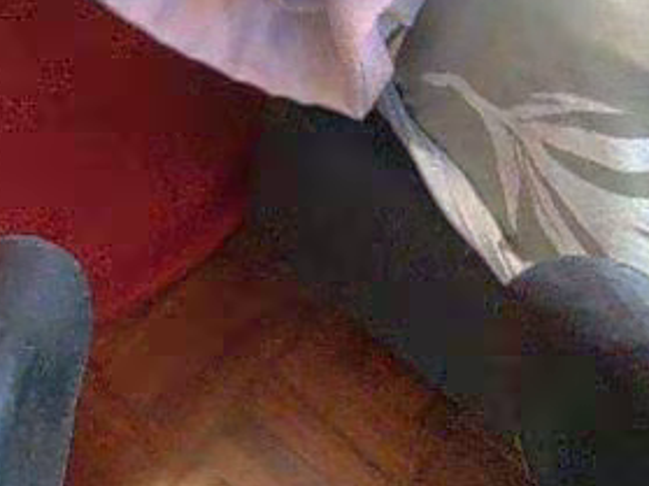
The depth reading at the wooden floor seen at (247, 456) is 65.5 cm.
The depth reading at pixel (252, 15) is 41.2 cm.
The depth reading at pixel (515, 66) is 39.5 cm.
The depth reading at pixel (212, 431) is 65.9 cm.
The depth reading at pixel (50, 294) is 8.6 cm.
